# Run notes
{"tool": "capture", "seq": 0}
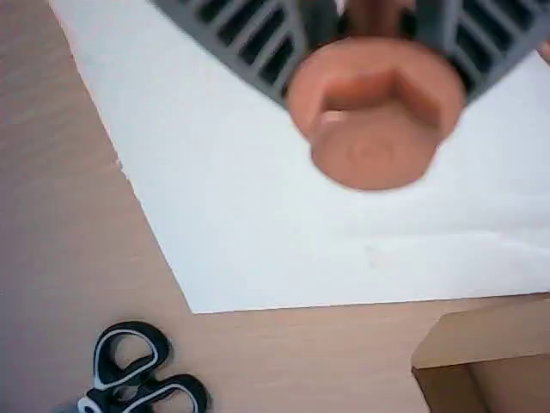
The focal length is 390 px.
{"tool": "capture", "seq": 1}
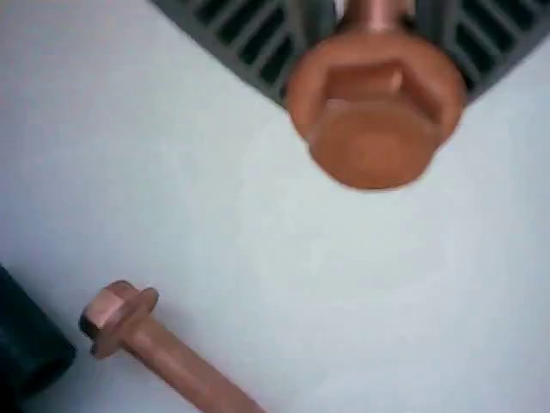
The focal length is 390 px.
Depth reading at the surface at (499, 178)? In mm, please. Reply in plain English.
It's roughly 223mm from the lens.

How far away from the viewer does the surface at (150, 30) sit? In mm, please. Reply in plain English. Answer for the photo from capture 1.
It's roughly 217mm from the lens.

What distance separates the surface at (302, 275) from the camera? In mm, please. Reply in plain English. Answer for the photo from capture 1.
Its depth is about 246mm.

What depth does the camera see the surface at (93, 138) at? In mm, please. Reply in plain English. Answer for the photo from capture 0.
It's roughly 299mm from the lens.

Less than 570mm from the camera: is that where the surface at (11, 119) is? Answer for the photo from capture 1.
Yes.

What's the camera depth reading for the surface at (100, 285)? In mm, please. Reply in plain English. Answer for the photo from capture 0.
It's about 298mm away.

